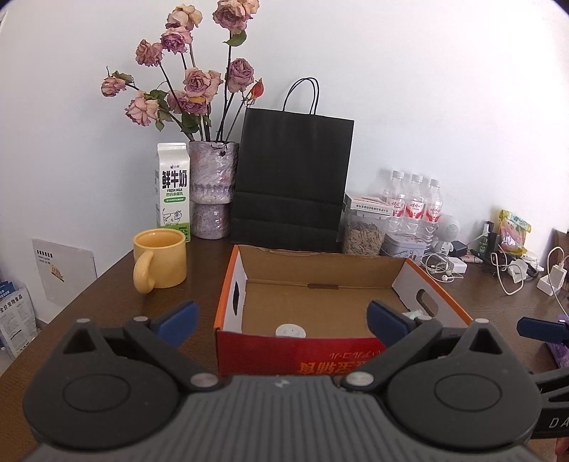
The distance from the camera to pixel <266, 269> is 46.6 centimeters.
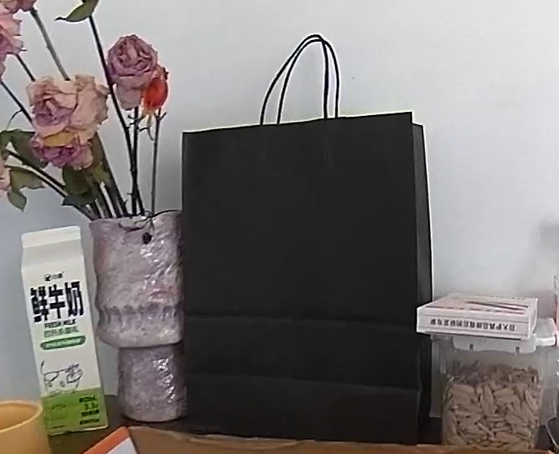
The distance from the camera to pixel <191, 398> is 65.1 centimeters.
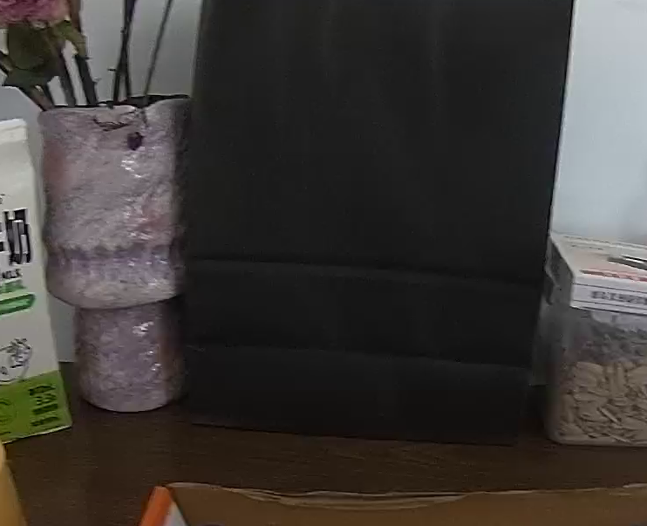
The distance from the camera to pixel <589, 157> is 51.7 centimeters.
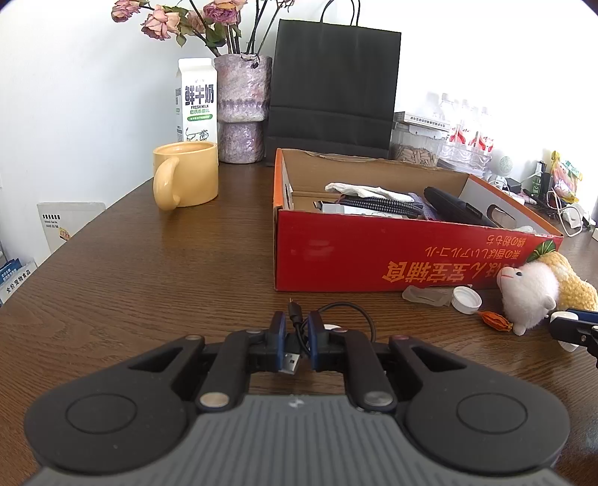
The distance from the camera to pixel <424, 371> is 6.7 centimeters.
